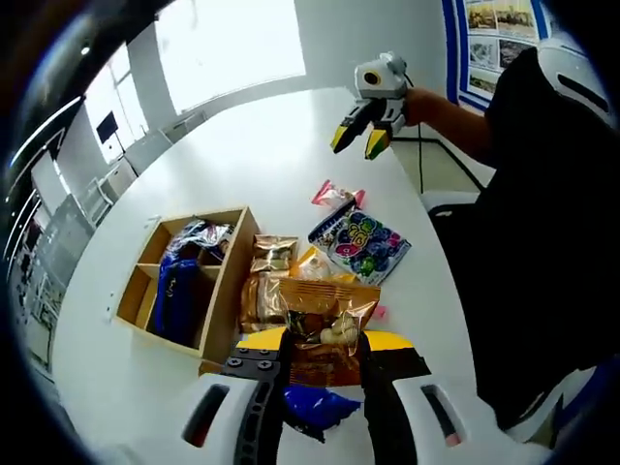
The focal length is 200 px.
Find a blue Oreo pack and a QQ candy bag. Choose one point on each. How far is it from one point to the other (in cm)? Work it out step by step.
Blue Oreo pack: pixel (316, 408), depth ≈ 10.9 cm
QQ candy bag: pixel (362, 242), depth ≈ 24.3 cm
Offset across the image ≈ 12.9 cm
Depth offset = 24.3 - 10.9 = 13.4 cm
Total distance = √(offset across the image² + depth offset²) = √(12.9² + 13.4²) = 18.6 cm
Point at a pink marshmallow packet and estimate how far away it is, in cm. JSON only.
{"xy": [334, 196], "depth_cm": 29.1}
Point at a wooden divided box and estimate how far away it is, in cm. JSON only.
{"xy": [224, 290], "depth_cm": 19.3}
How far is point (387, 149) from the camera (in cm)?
43.3
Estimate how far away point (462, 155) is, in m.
1.59
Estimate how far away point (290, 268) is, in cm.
23.2
